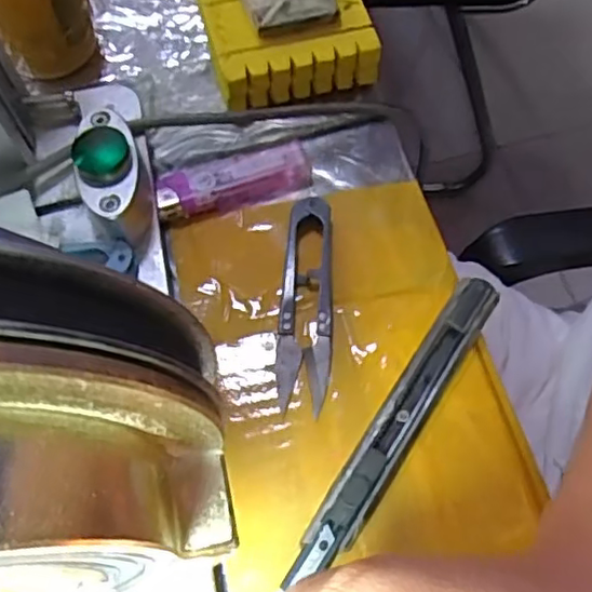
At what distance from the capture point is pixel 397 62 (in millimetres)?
1576

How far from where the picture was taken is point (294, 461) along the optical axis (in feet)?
0.873

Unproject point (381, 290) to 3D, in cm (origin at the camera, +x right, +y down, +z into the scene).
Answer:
(3.9, -0.3, 30.6)

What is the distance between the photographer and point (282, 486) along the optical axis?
10.33 inches

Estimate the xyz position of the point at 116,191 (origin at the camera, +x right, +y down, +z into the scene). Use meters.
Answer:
(-0.074, -0.043, 0.281)

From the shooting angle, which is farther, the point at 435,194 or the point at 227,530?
the point at 435,194

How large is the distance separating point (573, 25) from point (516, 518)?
1.315m

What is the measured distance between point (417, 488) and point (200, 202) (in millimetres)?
165

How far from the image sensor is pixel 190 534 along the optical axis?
128 mm

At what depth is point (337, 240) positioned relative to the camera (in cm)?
31.7

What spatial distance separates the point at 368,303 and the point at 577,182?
3.772 ft

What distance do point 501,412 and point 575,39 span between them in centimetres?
127.6

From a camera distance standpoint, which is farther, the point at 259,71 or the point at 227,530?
the point at 259,71

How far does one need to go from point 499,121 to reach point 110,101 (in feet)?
3.671

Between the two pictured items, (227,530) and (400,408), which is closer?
(227,530)

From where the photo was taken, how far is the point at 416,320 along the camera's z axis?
29.7 centimetres

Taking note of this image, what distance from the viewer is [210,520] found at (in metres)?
0.132

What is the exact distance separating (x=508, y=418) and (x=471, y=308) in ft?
0.159

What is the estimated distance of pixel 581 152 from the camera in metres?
1.317

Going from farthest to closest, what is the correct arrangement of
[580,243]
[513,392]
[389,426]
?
1. [580,243]
2. [513,392]
3. [389,426]

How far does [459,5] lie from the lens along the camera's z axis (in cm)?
88.2

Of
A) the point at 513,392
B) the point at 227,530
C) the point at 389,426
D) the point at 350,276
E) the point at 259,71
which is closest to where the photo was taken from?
the point at 227,530

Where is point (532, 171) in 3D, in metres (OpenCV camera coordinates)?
(0.451, -0.237, 1.292)
